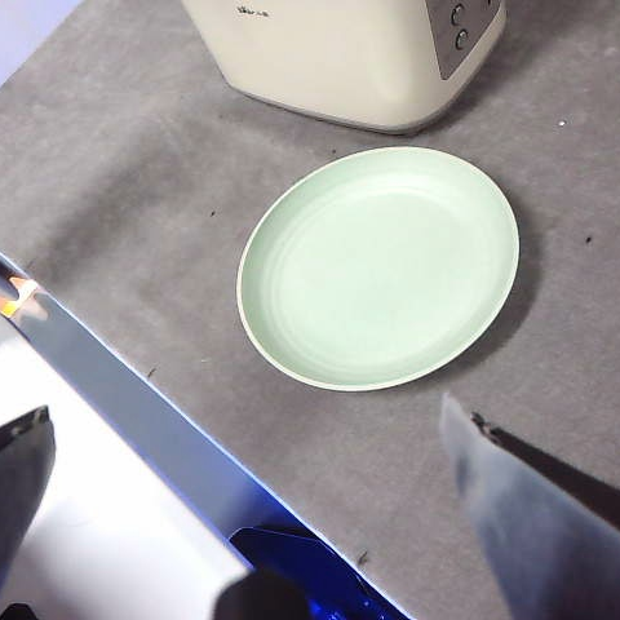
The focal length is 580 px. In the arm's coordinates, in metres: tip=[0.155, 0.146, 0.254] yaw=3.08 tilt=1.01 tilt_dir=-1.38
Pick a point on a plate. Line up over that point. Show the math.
Plate: at (379, 265)
Going straight down, the gripper lands at: (410, 585)
Gap right in the picture ≈ 0.010 m, after correcting for the viewing angle (in raw pixels, the point is left of the landing spot)
Gap up in the picture ≈ 0.210 m
Picture right, in the arm's axes = (cos(yaw), sin(yaw)) = (cos(3.08), sin(3.08)) = (-0.998, 0.062)
Picture up, in the arm's axes = (-sin(yaw), cos(yaw)) = (-0.062, -0.998)
Move = gap right · picture right + gap up · picture up = 0.010 · (-0.998, 0.062) + 0.210 · (-0.062, -0.998) = (-0.023, -0.209) m
New position = tip + move = (0.155, 0.146) + (-0.023, -0.209) = (0.132, -0.063) m
Distance to move = √((-0.023)² + (-0.209)²) = 0.210 m
Already lined up (within 0.02 m)? 0.210 ≥ 0.02, so no
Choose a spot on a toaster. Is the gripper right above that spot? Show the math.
Toaster: at (381, 65)
Going straight down, the gripper lands at: (410, 585)
Gap right in the picture ≈ 0.040 m, after correcting for the viewing angle (in raw pixels, the point is left of the landing spot)
Gap up in the picture ≈ 0.312 m
Picture right, in the arm's axes = (cos(yaw), sin(yaw)) = (cos(3.08), sin(3.08)) = (-0.998, 0.062)
Picture up, in the arm's axes = (-sin(yaw), cos(yaw)) = (-0.062, -0.998)
Move = gap right · picture right + gap up · picture up = 0.040 · (-0.998, 0.062) + 0.312 · (-0.062, -0.998) = (-0.059, -0.309) m
New position = tip + move = (0.155, 0.146) + (-0.059, -0.309) = (0.096, -0.163) m
Distance to move = √((-0.059)² + (-0.309)²) = 0.315 m
Lined up (within 0.02 m)? 0.315 ≥ 0.02, so no
